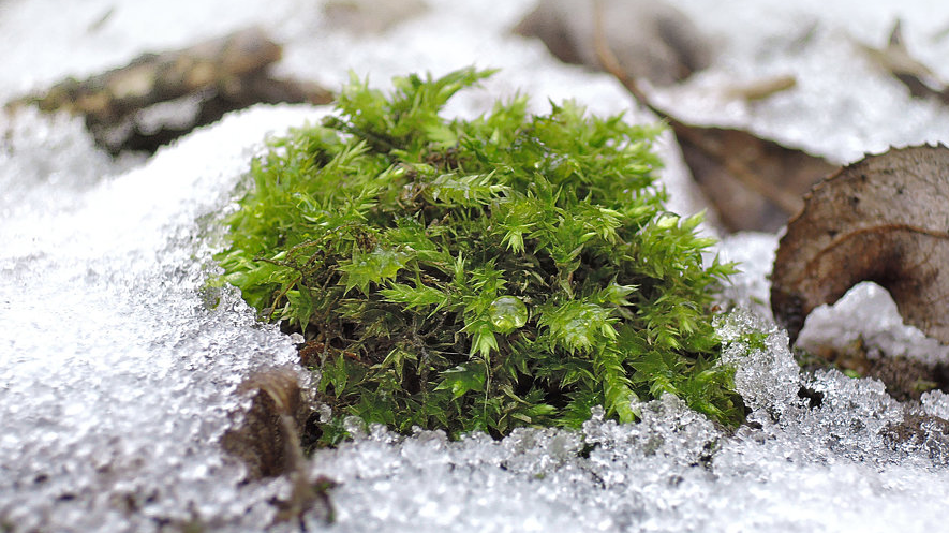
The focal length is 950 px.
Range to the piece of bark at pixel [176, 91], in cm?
Looks like 21 centimetres.

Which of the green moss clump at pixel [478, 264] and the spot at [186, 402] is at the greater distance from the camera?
the green moss clump at pixel [478, 264]

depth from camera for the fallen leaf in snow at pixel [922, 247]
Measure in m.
0.16 metres.

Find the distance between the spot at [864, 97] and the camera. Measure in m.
Around 0.25 metres.

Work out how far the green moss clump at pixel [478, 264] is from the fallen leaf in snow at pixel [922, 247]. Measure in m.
My estimate is 0.07 metres.

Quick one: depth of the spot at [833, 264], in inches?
Its depth is about 6 inches.

